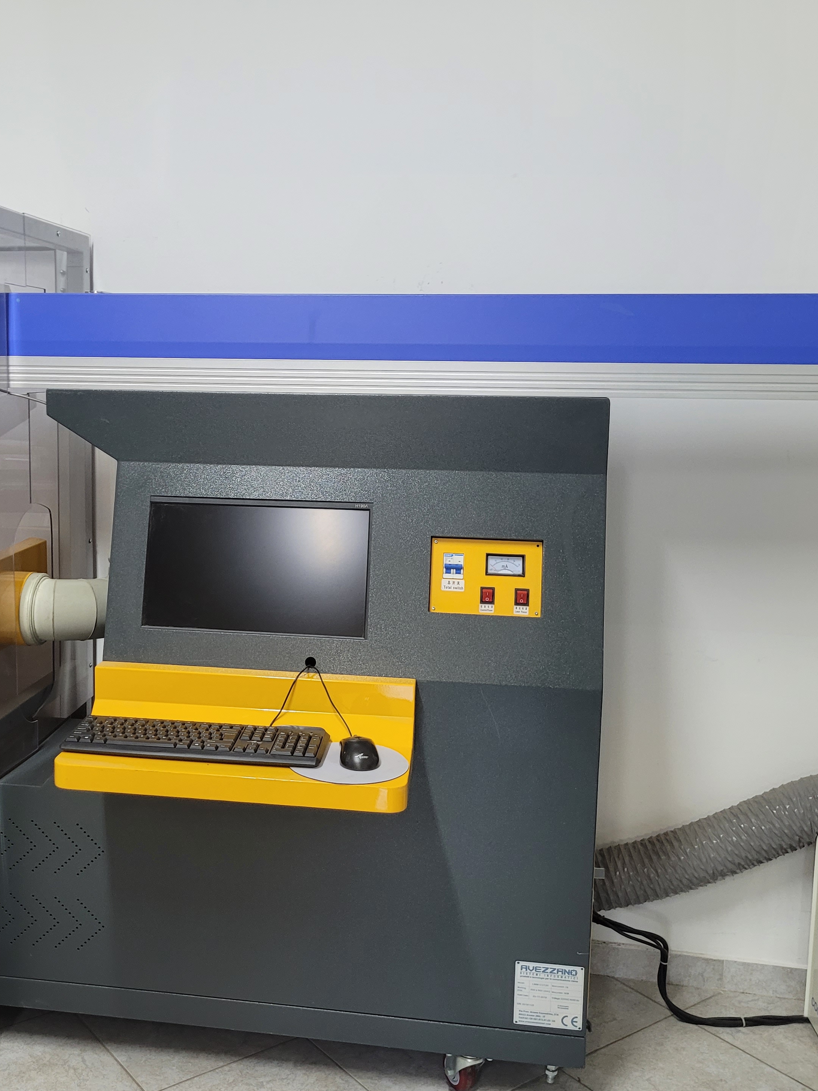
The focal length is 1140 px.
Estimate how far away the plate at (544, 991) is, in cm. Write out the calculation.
Endpoints: (513, 996), (584, 996)
True span ≈ 12.6 cm
Apparent span = 584 - 513 = 71 px
Depth = focal length × true span / apparent span = 1140 × 12.6 / 71 = 202.3 cm
